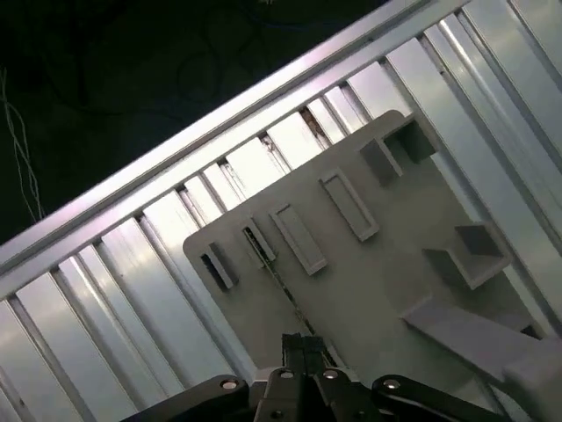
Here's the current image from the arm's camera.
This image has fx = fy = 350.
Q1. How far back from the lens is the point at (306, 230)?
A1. 26.6 centimetres

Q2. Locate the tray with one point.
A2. (378, 291)

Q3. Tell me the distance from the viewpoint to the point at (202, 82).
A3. 109.7 centimetres

